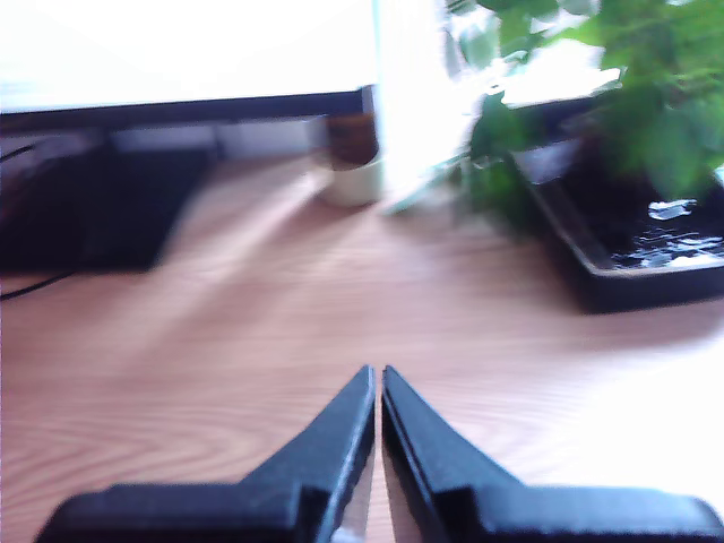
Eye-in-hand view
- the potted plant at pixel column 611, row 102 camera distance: 35.2 centimeters
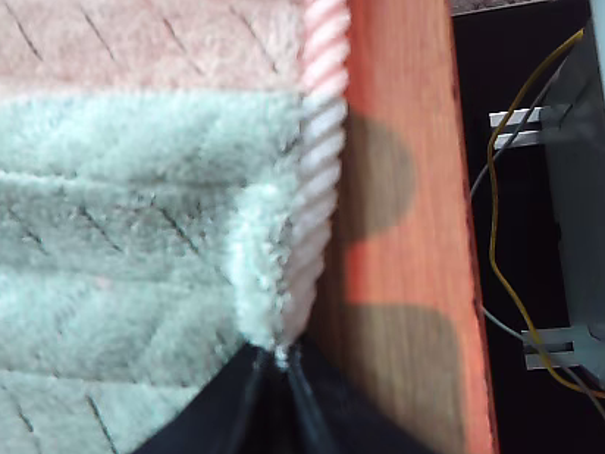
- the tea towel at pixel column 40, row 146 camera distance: 13.3 centimeters
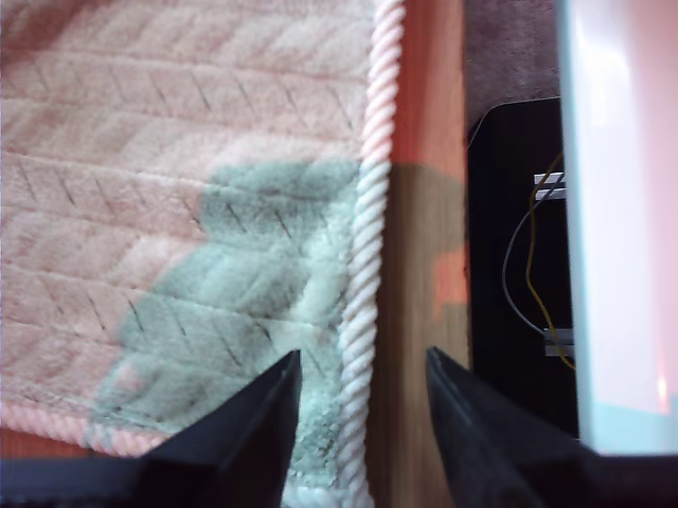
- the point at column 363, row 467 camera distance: 15.3 centimeters
